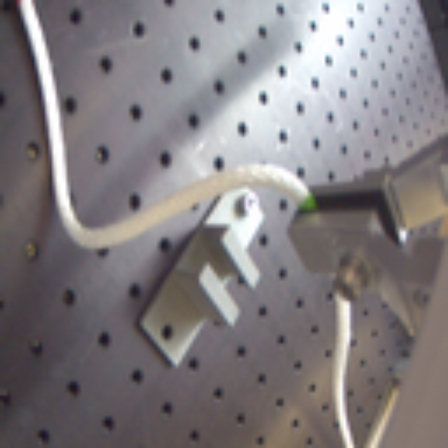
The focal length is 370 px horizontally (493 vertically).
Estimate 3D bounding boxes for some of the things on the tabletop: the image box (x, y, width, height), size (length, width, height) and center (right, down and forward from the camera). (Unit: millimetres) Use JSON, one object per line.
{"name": "silver metal bracket", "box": [140, 189, 122, 175], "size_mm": [86, 31, 29], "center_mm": [-4, 19, 197]}

